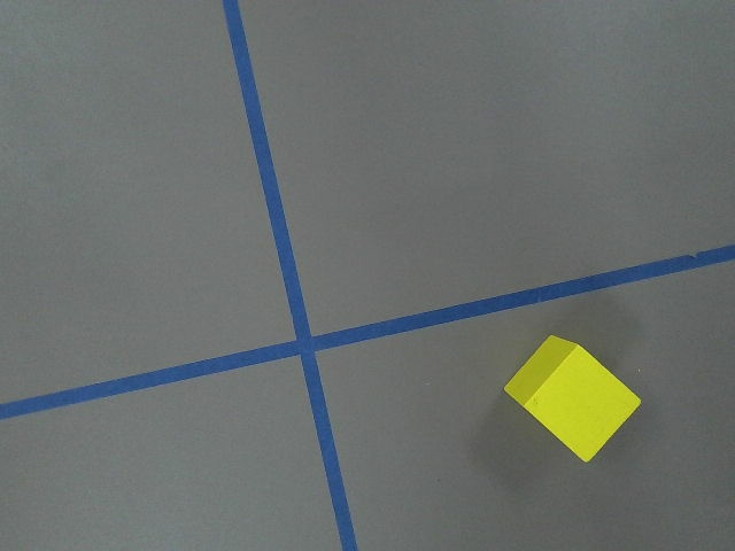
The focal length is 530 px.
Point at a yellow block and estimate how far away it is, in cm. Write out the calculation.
Location: (563, 385)
Edges: (545, 425), (600, 363)
Size in the image = sqrt((600 - 545)^2 + (425 - 363)^2) = 83 px
Physical size ≈ 4.8 cm
Distance from the camera = focal length * physical size / size in the image = 530 * 4.8 / 83 = 30.7 cm
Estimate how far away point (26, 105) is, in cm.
35.1
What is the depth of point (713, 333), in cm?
35.9
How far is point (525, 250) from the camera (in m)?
0.36
